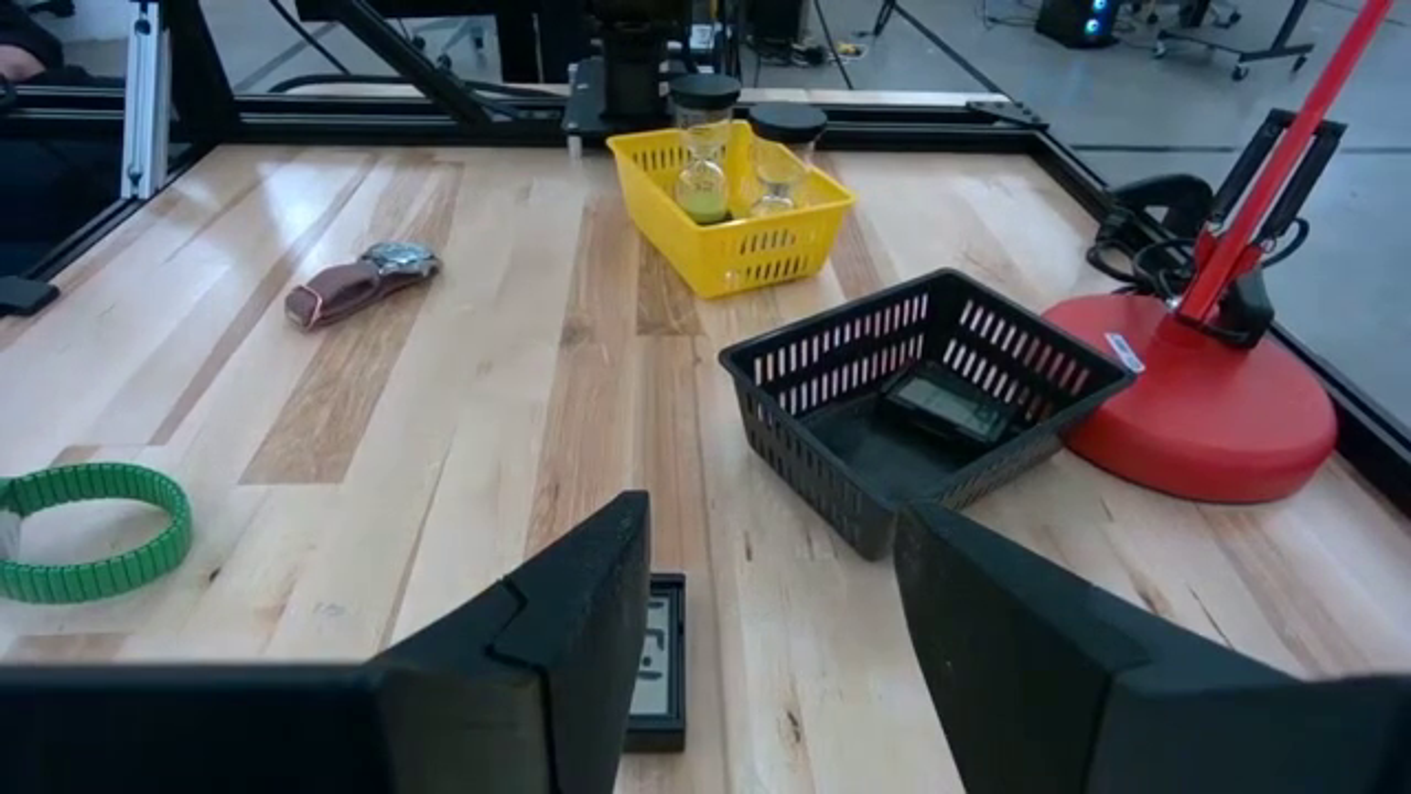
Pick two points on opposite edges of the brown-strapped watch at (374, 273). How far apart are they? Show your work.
Physical span ≈ 8.9 cm
Edges: (287, 314), (428, 249)
Span in pixels = √((428 - 287)² + (314 - 249)²) = 155 px
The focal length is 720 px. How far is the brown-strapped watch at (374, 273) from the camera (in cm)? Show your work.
Distance = focal length × physical span / span in pixels = 720 × 8.9 / 155 = 41.3 cm
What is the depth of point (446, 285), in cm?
45.5
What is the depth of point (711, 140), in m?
0.480
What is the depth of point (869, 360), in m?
0.376
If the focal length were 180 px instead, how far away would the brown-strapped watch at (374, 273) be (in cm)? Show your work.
Distance = focal length × physical span / span in pixels = 180 × 8.9 / 155 = 10.3 cm
